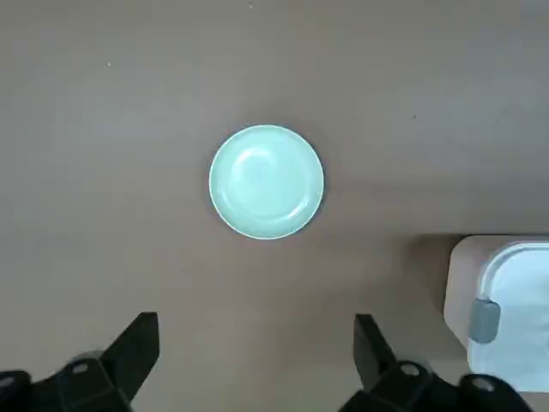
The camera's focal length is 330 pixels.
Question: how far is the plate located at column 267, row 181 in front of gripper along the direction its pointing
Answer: 17.6 inches

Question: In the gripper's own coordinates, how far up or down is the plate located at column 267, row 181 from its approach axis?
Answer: up 1.8 inches

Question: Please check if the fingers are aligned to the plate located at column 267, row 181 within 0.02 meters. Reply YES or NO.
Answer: NO

